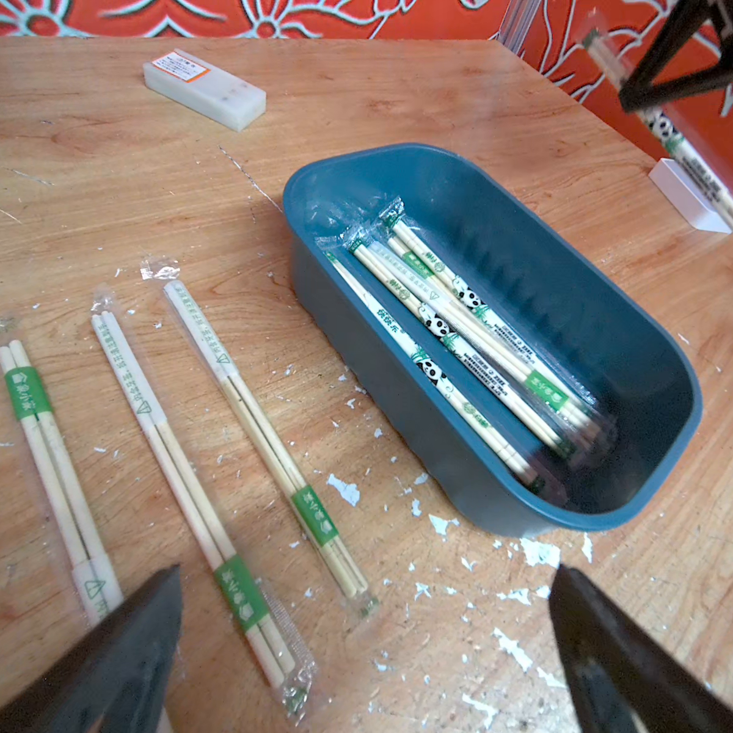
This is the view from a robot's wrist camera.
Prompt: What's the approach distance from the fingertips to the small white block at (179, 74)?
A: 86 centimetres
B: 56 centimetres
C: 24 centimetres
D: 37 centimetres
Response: D

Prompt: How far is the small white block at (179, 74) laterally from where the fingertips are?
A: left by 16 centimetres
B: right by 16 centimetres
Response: A

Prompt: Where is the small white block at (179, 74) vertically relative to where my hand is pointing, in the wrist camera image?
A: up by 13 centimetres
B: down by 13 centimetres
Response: A

